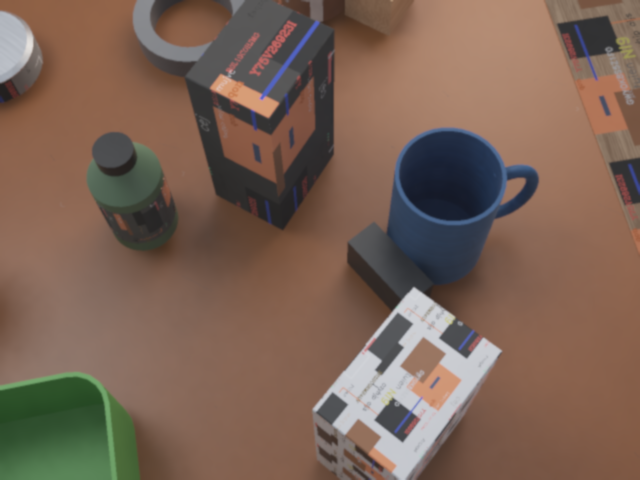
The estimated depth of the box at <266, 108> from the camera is 21.9 inches.
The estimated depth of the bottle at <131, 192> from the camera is 24.6 inches.
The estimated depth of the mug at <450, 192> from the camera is 27.5 inches.
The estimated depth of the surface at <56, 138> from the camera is 29.5 inches.
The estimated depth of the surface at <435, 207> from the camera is 27.9 inches.
